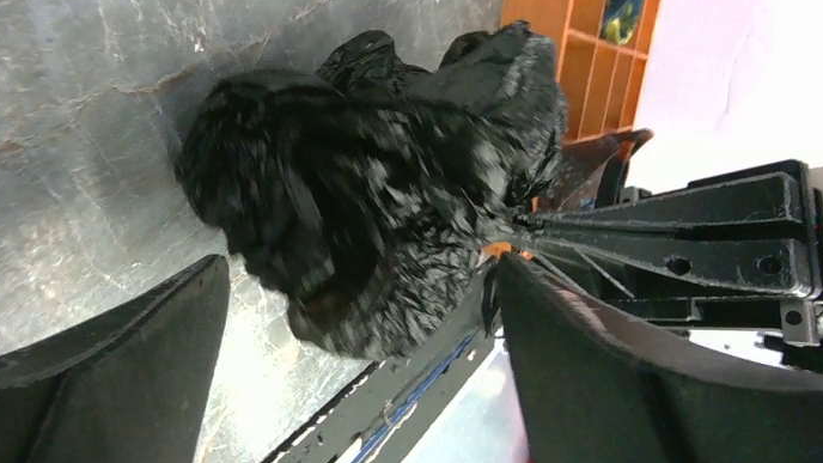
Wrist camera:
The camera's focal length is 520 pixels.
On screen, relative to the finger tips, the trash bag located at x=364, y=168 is higher.
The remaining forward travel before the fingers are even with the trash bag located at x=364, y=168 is 3.0 cm.
